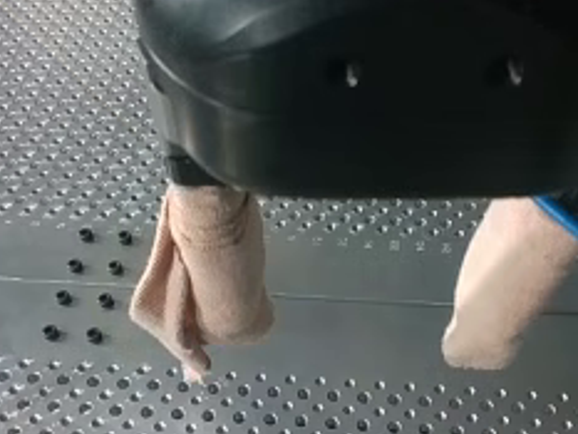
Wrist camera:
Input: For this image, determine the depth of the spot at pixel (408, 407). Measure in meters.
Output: 0.480 m
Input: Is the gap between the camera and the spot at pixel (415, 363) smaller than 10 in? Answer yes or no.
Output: no
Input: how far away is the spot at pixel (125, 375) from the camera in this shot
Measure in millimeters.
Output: 503 mm
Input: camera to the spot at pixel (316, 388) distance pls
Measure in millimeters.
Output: 492 mm
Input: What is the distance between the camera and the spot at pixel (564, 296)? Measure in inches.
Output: 21.2 in
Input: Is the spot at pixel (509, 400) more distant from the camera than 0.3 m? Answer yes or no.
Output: yes
